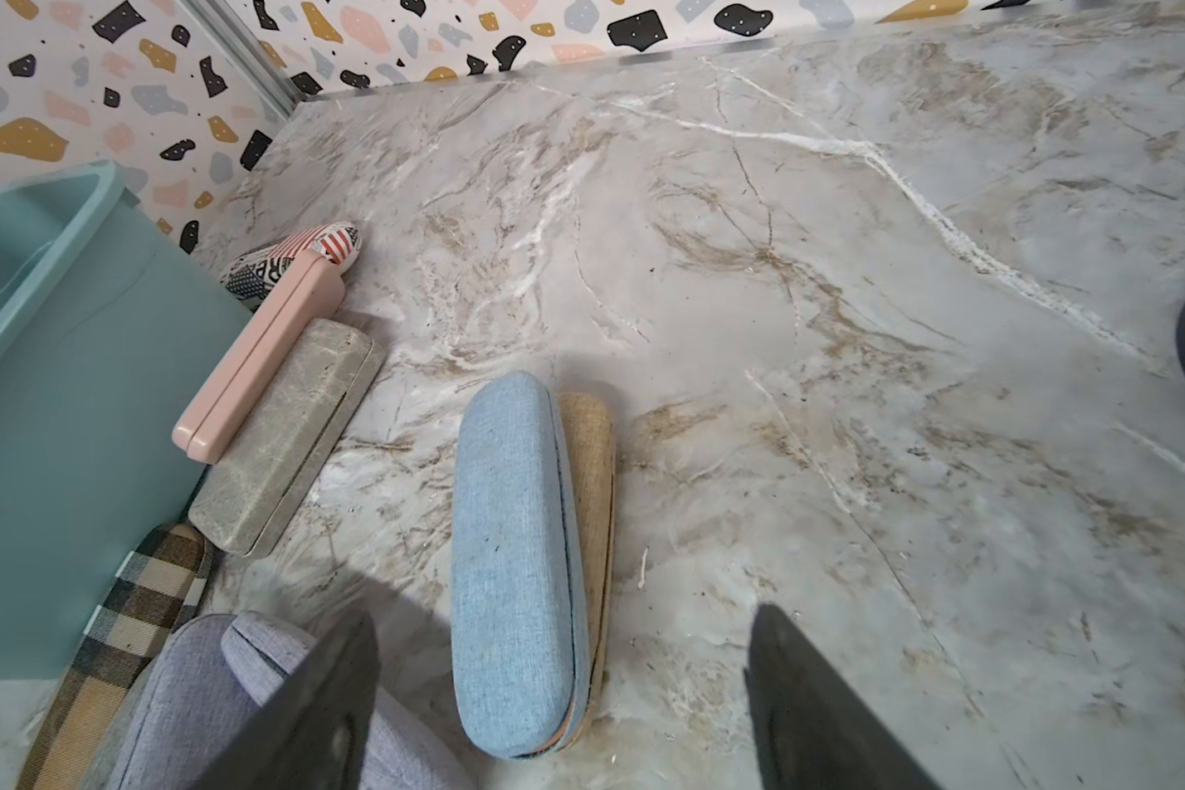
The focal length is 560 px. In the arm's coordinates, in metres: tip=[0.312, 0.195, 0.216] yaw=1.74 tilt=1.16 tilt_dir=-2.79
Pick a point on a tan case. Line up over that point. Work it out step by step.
Tan case: pixel (591, 496)
Going straight down, the gripper lands at: (736, 728)
Gap right in the image: about -0.051 m
Gap up in the image: about 0.091 m
Image right, in the arm's axes = (cos(yaw), sin(yaw)) = (cos(1.74), sin(1.74)) = (-0.168, 0.986)
Image up, in the arm's axes = (-sin(yaw), cos(yaw)) = (-0.986, -0.168)
Move = gap right * image right + gap up * image up = -0.051 * (-0.168, 0.986) + 0.091 * (-0.986, -0.168) = (-0.081, -0.066) m
New position = tip + move = (0.312, 0.195) + (-0.081, -0.066) = (0.231, 0.129) m
Distance to move = sqrt((-0.081)^2 + (-0.066)^2) = 0.104 m
Lined up before the move (within 0.02 m)? 0.104 >= 0.02, so no
